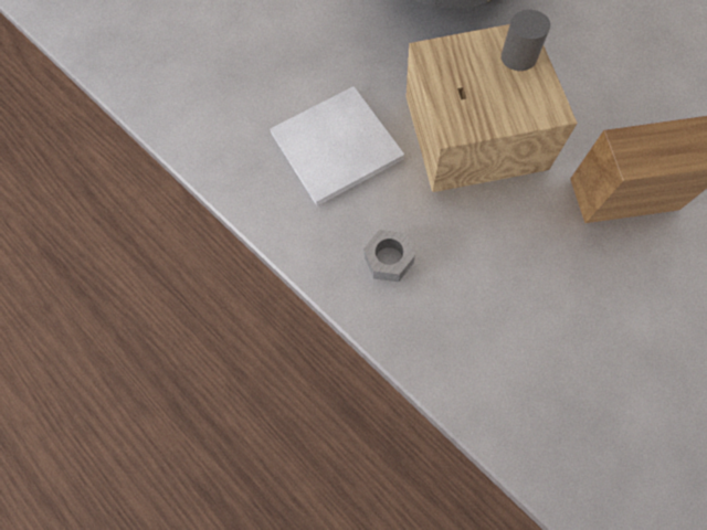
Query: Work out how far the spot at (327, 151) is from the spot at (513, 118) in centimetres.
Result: 14.2
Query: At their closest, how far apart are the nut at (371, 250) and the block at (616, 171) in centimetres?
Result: 13.1
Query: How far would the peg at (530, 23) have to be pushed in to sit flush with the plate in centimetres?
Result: 2.8
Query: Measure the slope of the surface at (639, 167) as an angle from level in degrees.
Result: 0
